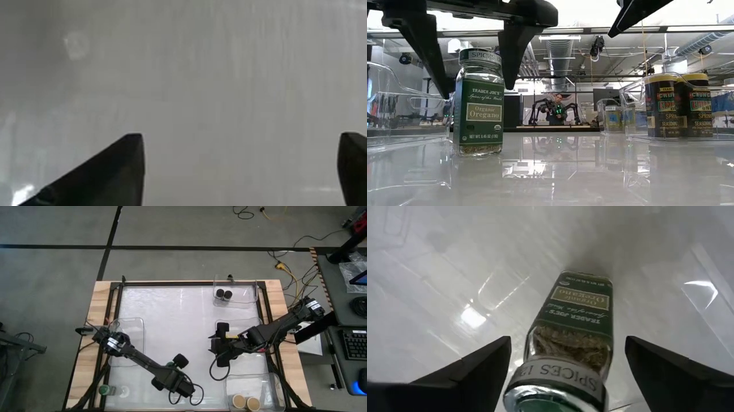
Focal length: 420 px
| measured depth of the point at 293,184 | 312 mm |
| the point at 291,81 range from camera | 333 mm |
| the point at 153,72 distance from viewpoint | 308 mm |
